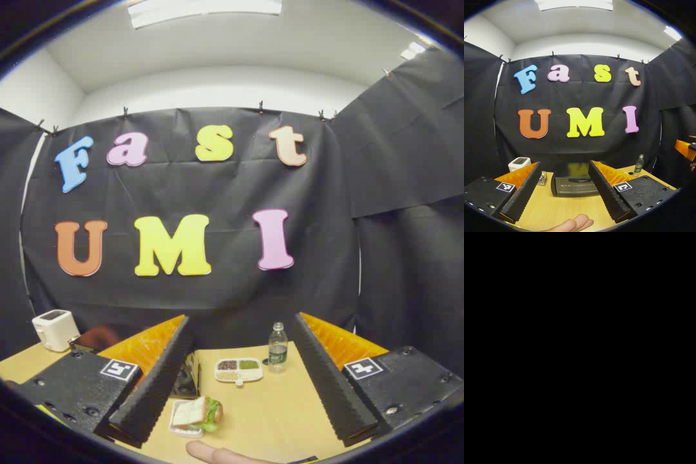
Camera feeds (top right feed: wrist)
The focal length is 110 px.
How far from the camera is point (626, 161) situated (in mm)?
841

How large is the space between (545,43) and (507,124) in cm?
129.7

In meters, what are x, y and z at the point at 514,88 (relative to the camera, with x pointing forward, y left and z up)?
(0.852, 0.651, 0.330)

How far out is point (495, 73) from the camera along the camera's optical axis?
2.384 ft

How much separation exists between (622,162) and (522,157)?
0.888 meters

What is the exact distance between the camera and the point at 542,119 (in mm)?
858

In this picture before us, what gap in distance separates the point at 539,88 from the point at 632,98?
924 mm

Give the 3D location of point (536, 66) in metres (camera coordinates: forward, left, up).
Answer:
(0.922, 0.452, 0.626)

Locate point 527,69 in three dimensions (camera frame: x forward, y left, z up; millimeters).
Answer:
(899, 547, 581)

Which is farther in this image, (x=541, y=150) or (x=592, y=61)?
(x=592, y=61)

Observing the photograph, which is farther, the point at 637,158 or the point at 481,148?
the point at 637,158

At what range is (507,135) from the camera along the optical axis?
76.8 cm

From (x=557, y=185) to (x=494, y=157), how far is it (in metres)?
0.767

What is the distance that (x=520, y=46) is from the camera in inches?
38.91

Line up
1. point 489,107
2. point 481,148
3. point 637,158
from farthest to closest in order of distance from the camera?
point 637,158 → point 489,107 → point 481,148

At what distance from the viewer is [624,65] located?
102.9 cm

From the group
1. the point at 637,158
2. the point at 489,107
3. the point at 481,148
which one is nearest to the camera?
the point at 481,148

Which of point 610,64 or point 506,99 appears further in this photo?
point 610,64

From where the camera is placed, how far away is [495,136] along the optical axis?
0.717 meters

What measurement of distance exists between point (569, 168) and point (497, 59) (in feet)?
4.562

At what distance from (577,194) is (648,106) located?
1093mm

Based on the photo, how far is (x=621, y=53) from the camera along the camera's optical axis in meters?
1.112

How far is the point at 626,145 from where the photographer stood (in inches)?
33.98
